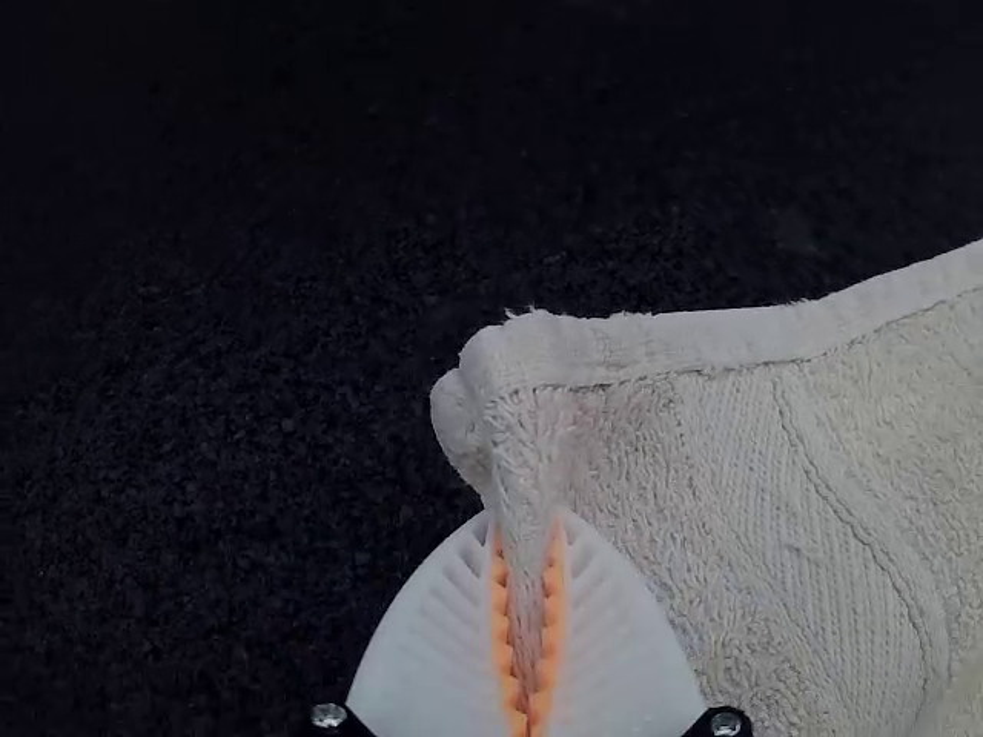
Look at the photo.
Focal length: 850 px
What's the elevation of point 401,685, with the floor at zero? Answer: 0.035 m.
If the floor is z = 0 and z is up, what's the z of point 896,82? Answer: 0.000 m.
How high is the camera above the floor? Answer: 0.141 m.
